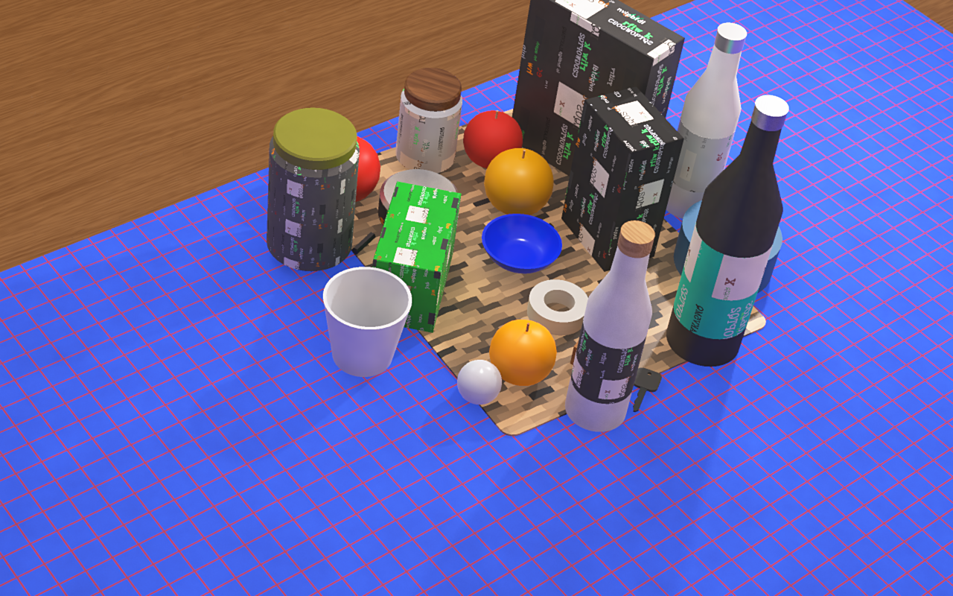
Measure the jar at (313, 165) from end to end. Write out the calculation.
Real span ≈ 16.6 cm
Endpoints: (310, 271), (315, 108)
Span in pixels = √((315 - 310)² + (271 - 108)²) = 163 px
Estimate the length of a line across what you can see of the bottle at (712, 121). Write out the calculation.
Real span ≈ 5.8 cm
Endpoints: (681, 113), (735, 128)
Span in pixels = √((735 - 681)² + (128 - 113)²) = 56 px
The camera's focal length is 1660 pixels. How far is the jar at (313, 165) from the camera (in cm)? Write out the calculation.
Depth = focal length × real span / span in pixels = 1660 × 16.6 / 163 = 169.1 cm
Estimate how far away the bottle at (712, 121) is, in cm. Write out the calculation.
Depth = focal length × real span / span in pixels = 1660 × 5.8 / 56 = 171.9 cm
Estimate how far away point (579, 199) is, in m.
1.751
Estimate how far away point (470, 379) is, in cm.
156.6
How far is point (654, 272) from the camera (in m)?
1.755
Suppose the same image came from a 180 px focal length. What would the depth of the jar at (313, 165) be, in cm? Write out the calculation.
Depth = focal length × real span / span in pixels = 180 × 16.6 / 163 = 18.3 cm
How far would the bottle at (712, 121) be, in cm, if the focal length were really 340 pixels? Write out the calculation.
Depth = focal length × real span / span in pixels = 340 × 5.8 / 56 = 35.2 cm
